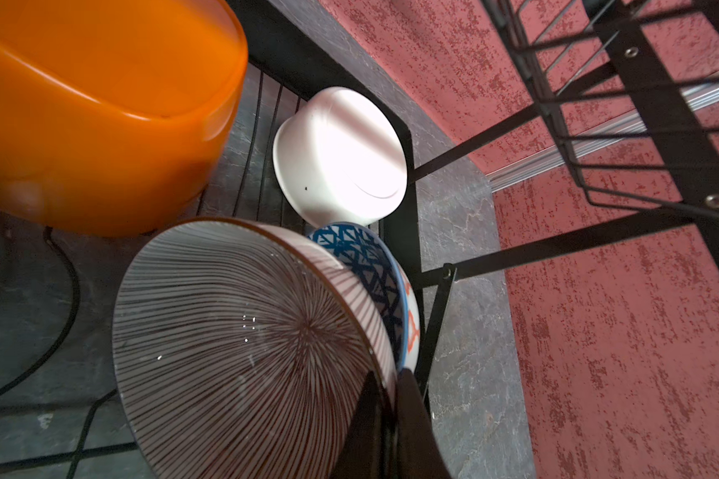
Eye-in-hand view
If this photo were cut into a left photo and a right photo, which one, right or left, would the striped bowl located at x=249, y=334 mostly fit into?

Left.

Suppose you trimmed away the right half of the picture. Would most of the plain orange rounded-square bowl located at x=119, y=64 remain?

Yes.

